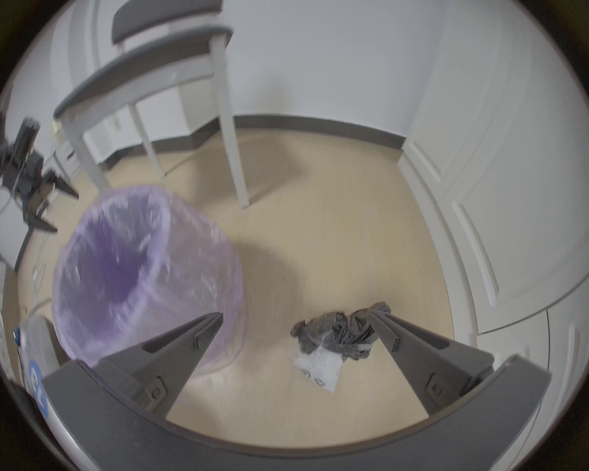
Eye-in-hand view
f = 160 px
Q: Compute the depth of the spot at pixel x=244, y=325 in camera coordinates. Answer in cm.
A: The spot at pixel x=244, y=325 sits about 29.1 cm away.
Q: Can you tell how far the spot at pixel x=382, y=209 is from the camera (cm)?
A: Estimated at 49.4 cm.
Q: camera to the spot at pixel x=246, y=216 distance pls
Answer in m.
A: It's 0.451 m away.
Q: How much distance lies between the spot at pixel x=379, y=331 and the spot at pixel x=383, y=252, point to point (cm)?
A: It comes to 37.2 cm.
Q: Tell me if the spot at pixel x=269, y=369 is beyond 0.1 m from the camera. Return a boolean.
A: true
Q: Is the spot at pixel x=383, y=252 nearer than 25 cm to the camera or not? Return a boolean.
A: false
